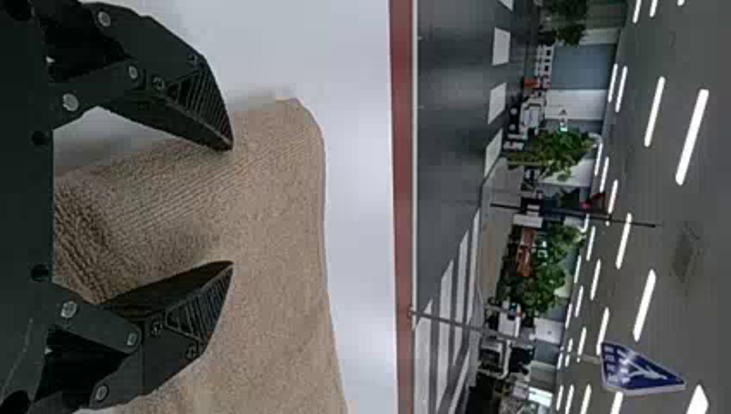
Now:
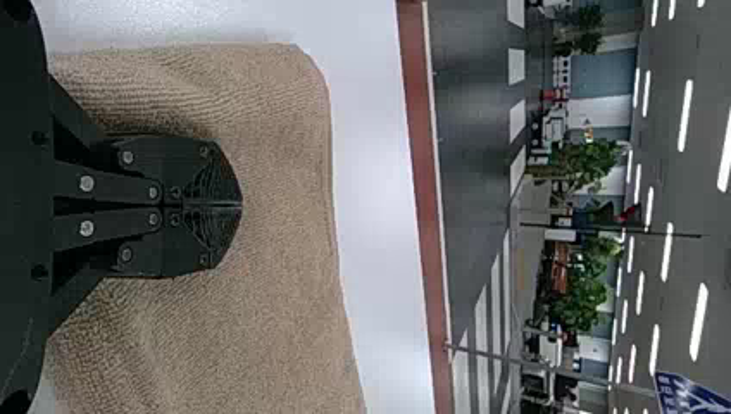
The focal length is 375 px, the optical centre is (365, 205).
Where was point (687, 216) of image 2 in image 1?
[645, 207]
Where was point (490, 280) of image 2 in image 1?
[458, 256]
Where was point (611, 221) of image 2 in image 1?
[576, 206]
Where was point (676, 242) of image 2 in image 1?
[633, 231]
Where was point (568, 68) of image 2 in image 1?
[550, 57]
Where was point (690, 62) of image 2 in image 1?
[664, 61]
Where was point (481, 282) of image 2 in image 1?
[449, 256]
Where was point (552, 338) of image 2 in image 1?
[511, 316]
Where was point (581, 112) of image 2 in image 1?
[559, 103]
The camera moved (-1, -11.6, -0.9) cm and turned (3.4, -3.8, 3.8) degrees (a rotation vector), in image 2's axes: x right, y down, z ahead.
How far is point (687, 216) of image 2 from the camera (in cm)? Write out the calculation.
In image 1: (645, 207)
Lens distortion: small
With the camera's turn undone = (645, 207) rotated by (-3.4, 3.8, -3.8) degrees = (686, 210)
Shift in y = 210 - 216 = -6 px, too small to triangulate
Depth ≈ 626.7 cm
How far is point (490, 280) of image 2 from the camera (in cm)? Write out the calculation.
In image 1: (458, 256)
Lens distortion: small
With the camera's turn undone = (458, 256) rotated by (-3.4, 3.8, -3.8) degrees = (490, 273)
Shift in y = 273 - 280 = -7 px, too small to triangulate
Depth ≈ 515.2 cm
